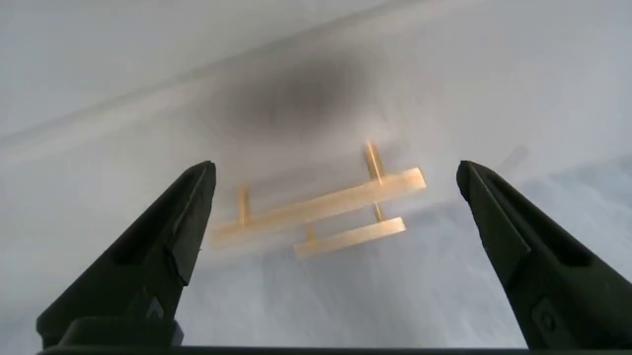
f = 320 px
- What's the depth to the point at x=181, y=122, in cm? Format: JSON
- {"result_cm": 19.4}
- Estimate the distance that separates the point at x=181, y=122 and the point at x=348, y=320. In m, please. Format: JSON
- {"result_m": 0.587}
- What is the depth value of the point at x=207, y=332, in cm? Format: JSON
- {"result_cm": 71.5}
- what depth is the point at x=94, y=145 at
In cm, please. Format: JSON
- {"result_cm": 19.1}
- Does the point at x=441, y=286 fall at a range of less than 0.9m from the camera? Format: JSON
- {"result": true}
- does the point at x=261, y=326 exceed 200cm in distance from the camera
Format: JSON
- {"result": false}
